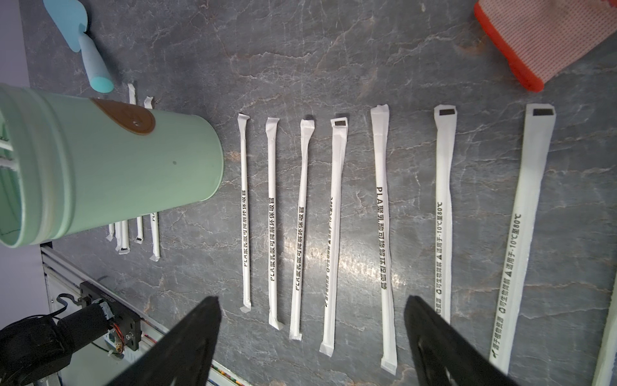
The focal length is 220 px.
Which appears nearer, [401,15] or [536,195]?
[536,195]

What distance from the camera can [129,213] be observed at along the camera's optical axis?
19.4cm

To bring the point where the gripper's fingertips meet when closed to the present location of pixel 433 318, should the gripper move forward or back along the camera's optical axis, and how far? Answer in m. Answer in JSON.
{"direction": "back", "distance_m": 0.017}

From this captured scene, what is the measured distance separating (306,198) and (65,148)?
183 millimetres

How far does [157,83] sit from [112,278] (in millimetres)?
371

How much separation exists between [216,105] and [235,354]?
315 mm

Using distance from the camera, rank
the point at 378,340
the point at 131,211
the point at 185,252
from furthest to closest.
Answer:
the point at 185,252 > the point at 378,340 > the point at 131,211

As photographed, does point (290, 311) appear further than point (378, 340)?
Yes

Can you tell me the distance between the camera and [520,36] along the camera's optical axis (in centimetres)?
14.0

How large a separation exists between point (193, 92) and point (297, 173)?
6.70 inches

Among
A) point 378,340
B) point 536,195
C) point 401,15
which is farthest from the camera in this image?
point 378,340

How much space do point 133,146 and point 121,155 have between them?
1.2 centimetres

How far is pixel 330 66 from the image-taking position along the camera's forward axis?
0.198 m

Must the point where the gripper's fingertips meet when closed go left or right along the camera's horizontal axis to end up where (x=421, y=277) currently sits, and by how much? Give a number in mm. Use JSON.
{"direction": "right", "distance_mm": 98}

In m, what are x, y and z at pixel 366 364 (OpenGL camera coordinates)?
(0.059, -0.171, -0.224)

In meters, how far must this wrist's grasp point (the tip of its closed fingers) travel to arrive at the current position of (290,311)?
0.183

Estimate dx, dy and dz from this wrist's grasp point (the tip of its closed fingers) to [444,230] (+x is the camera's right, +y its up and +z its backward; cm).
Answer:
(10.8, 1.8, -8.0)

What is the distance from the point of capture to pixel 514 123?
0.152 m

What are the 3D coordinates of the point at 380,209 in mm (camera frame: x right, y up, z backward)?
(62, -18, -190)

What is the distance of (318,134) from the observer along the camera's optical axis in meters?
0.212

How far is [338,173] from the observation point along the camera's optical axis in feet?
0.672

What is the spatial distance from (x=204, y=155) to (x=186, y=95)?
9.3 centimetres

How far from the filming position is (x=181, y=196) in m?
0.233

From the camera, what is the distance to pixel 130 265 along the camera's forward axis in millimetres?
390

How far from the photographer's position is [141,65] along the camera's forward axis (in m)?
0.304

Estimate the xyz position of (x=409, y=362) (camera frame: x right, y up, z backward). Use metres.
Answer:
(0.094, -0.155, -0.205)

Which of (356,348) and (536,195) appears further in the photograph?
(356,348)
